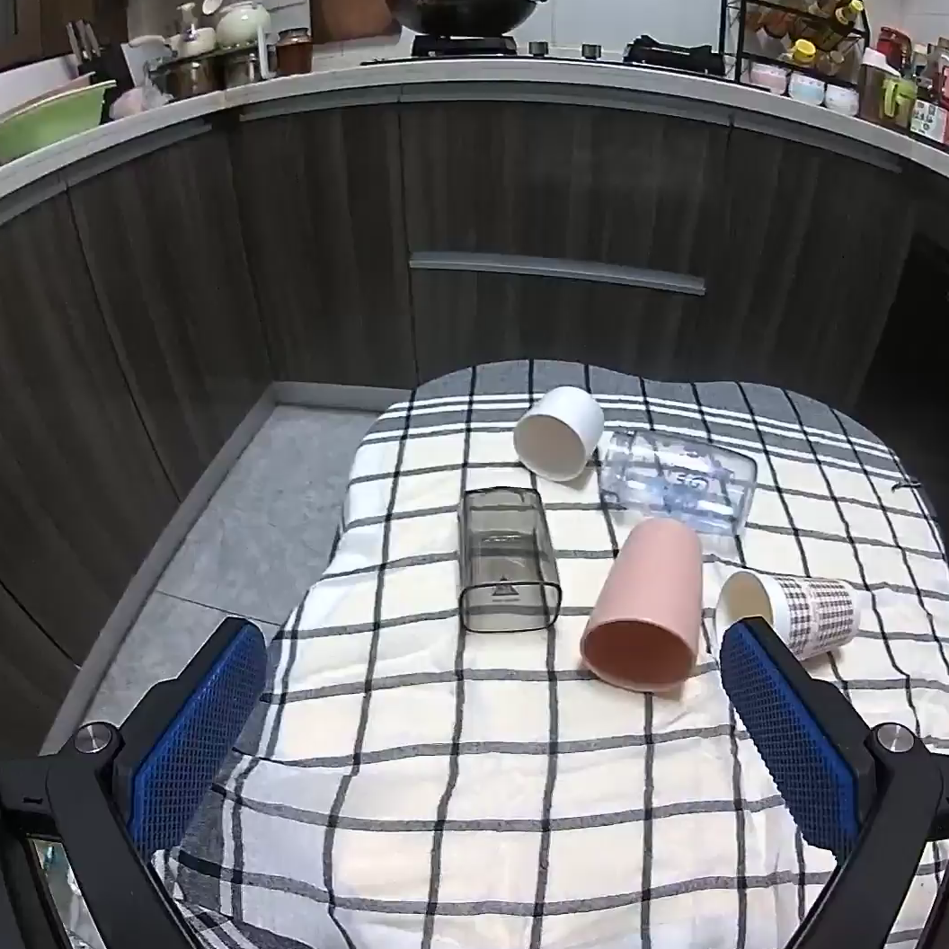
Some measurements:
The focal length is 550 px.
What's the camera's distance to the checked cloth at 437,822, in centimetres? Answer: ~27 centimetres.
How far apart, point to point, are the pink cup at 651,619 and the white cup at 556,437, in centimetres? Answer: ~20 centimetres.
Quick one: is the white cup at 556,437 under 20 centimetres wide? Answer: Yep.
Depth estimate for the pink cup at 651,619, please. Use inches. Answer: ~12 inches.
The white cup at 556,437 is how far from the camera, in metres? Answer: ~0.45 metres.
